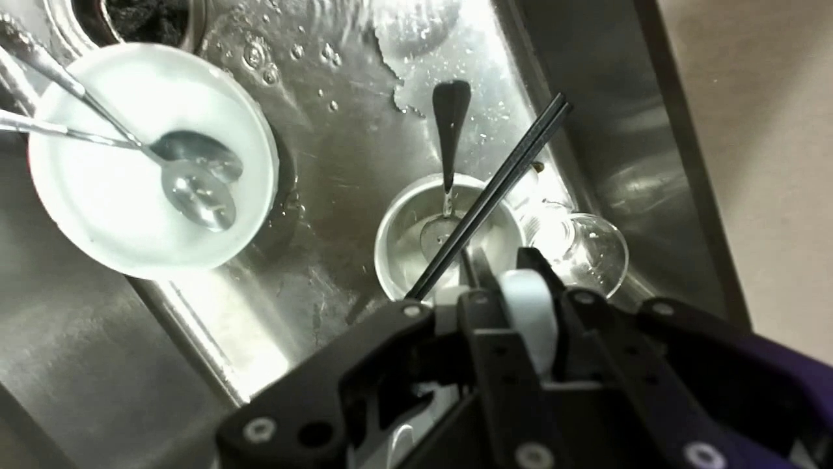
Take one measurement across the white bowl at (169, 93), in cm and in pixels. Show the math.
Real size ≈ 16.5 cm
Edges: (101, 262), (210, 63)
Size in the image = √((210 − 101)² + (262 − 63)²) = 227 px
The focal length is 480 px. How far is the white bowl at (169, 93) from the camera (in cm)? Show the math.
Depth = focal length × real size ÷ size in the image = 480 × 16.5 ÷ 227 = 34.9 cm
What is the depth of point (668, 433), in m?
0.073
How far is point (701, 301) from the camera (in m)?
0.285
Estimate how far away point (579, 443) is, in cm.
8.1
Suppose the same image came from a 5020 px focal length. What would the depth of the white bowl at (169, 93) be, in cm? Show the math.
Depth = focal length × real size ÷ size in the image = 5020 × 16.5 ÷ 227 = 364.9 cm
